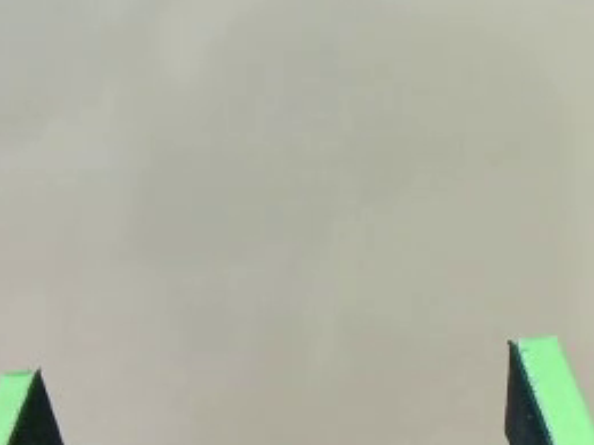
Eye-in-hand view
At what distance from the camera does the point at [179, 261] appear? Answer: Maybe 46.3 centimeters.
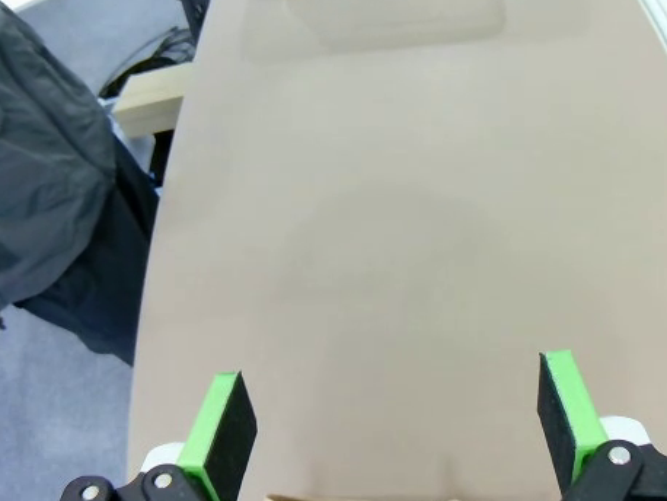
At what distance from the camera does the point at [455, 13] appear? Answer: Maybe 60.0 centimeters.
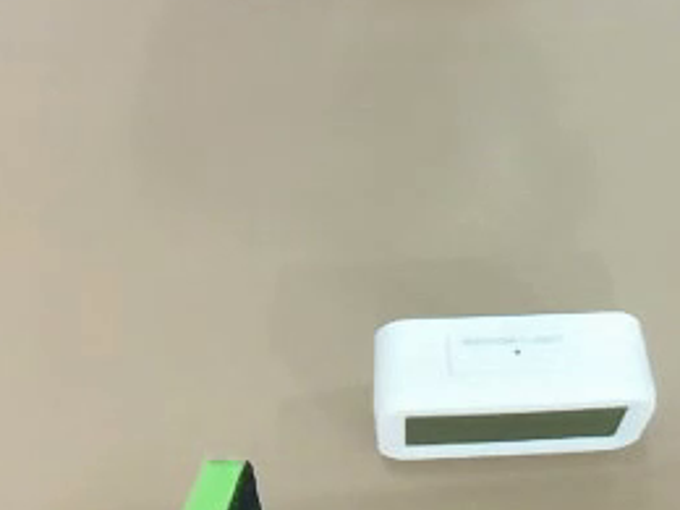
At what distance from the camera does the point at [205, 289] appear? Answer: Maybe 55.4 centimeters.
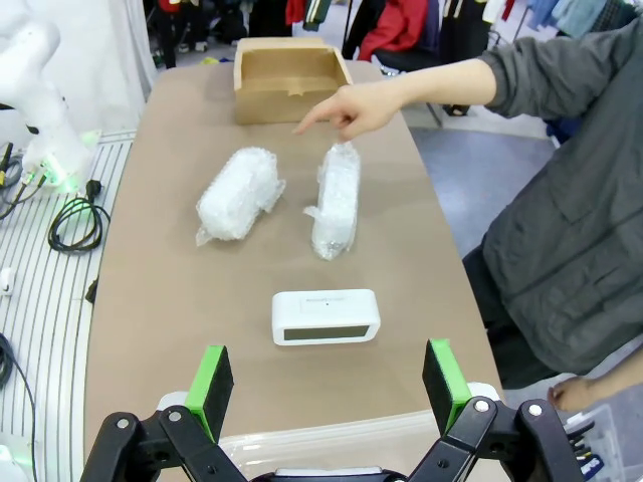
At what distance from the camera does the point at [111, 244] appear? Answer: Maybe 54.6 centimeters.
